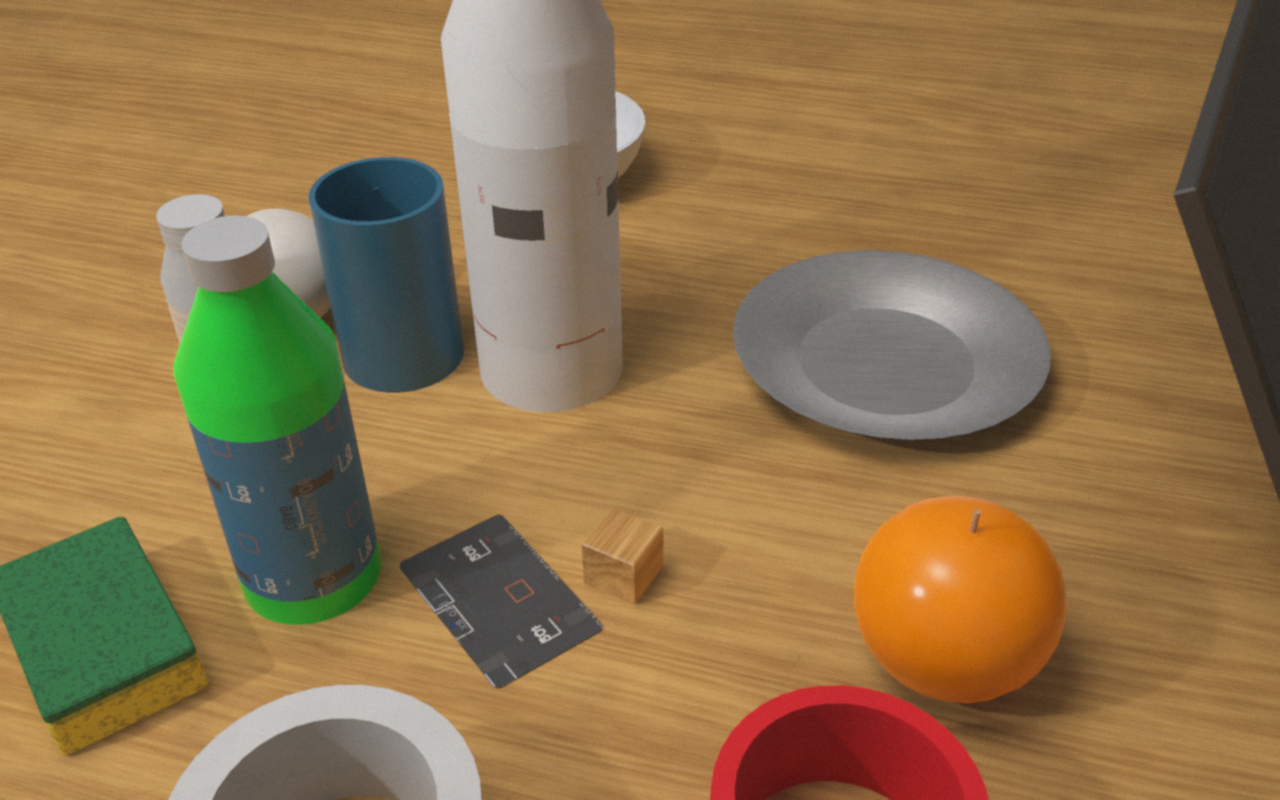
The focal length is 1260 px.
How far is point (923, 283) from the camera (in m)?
0.706
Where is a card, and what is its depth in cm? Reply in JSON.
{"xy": [500, 600], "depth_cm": 54.5}
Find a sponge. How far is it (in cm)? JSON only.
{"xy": [96, 634], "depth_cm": 49.9}
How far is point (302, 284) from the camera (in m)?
0.660
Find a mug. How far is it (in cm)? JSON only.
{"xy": [389, 272], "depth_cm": 60.9}
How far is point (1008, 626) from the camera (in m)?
0.457
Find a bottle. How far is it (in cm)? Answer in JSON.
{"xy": [273, 431], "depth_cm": 46.9}
